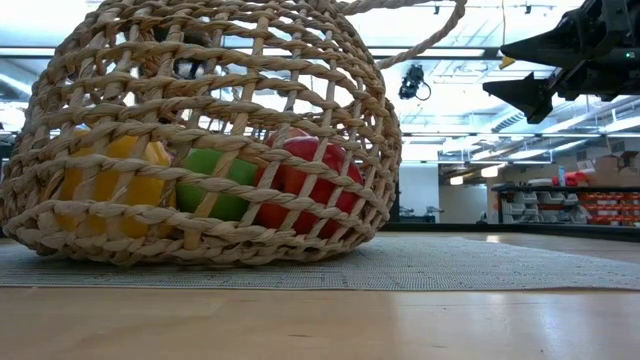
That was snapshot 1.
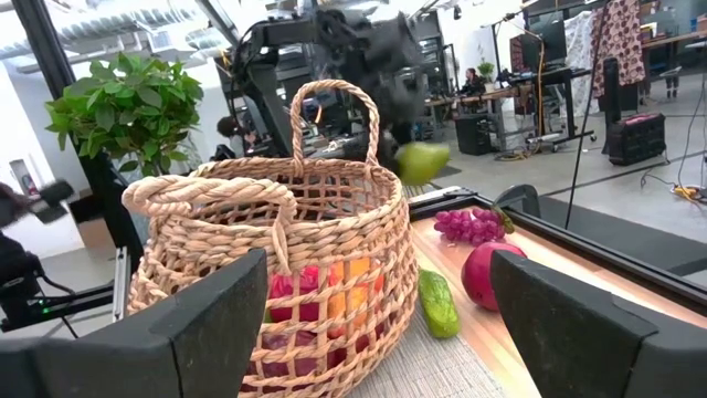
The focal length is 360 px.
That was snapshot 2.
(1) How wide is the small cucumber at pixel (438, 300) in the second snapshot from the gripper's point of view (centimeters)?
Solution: 3.8 centimetres
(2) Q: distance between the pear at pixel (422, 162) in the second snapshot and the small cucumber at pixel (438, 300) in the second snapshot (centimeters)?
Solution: 22.8 centimetres
